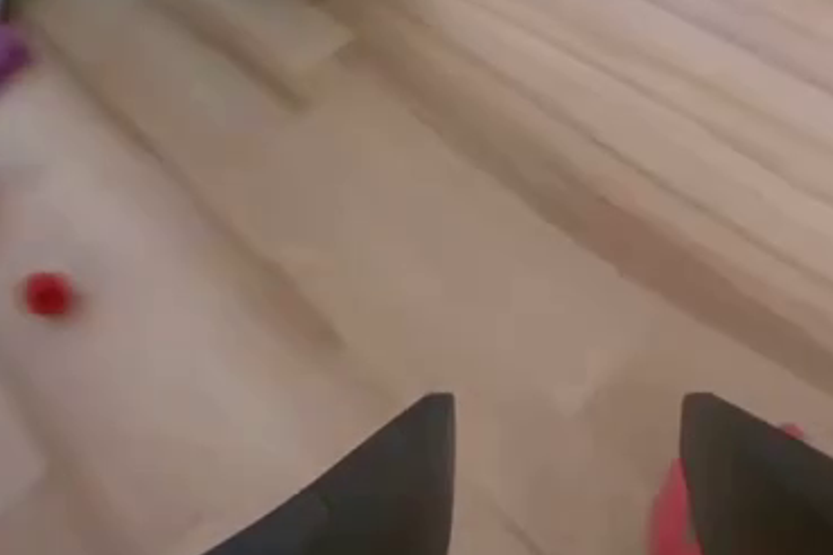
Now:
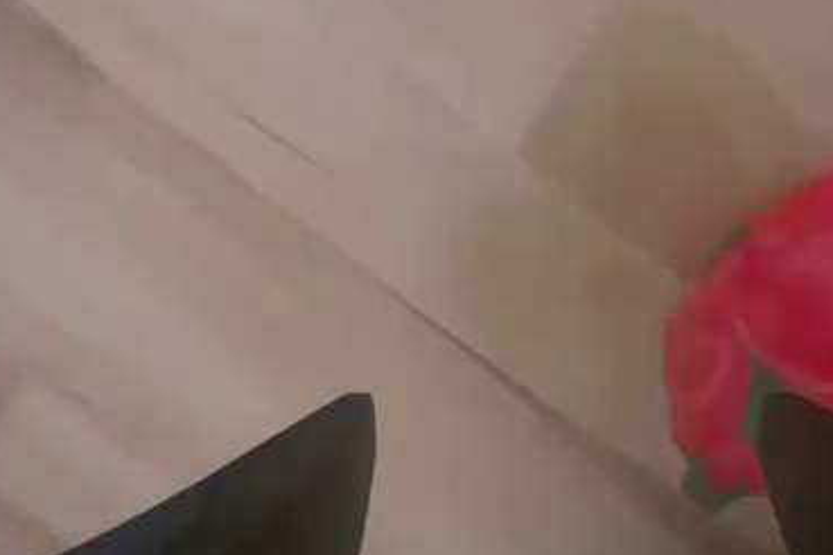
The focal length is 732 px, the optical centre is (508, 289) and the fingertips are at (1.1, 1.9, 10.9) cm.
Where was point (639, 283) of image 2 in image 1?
[633, 490]
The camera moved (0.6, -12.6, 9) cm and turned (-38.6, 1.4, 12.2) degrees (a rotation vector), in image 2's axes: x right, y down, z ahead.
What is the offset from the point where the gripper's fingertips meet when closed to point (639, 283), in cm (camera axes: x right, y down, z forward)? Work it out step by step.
Same point in image 1: (633, 490)
Lens distortion: small
Without the rotation = (633, 490) rotated by (38.6, -1.4, -12.2) degrees = (607, -54)
Disparity in y = -54 - 283 = -337 px
Pixels from centre = -54 - 289 = -343 px
Depth = (focal length * move down - pixels from centre * move ahead) / disparity = (732 * (-12.6) - (-343) * 9) / (-337) = (-9223.2 - (-3087)) / (-337) = -6136.2 / (-337) = 18.2 cm
Right of the camera = (x - centre x) * depth / focal length = (639 - 508) * 18.2 / 732 = 3.3 cm
Down from the camera = (y - centre y) * depth / focal length = (283 - 289) * 18.2 / 732 = -0.1 cm
From the fingertips = (right, down, depth) - fingertips = (3.3, -0.1, 18.2) - (1.1, 1.9, 10.9) = (2.2, -2.0, 7.3) cm
Is that point where the fingertips would close? no
